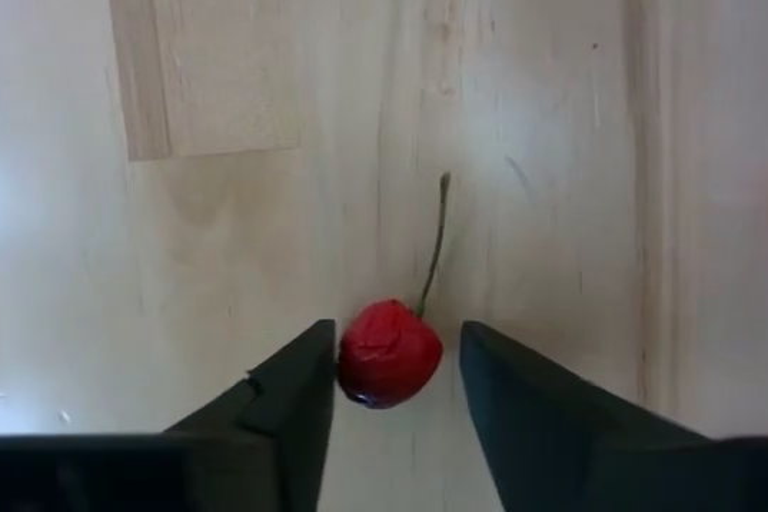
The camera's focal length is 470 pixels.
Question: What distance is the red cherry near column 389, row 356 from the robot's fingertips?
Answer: about 11mm

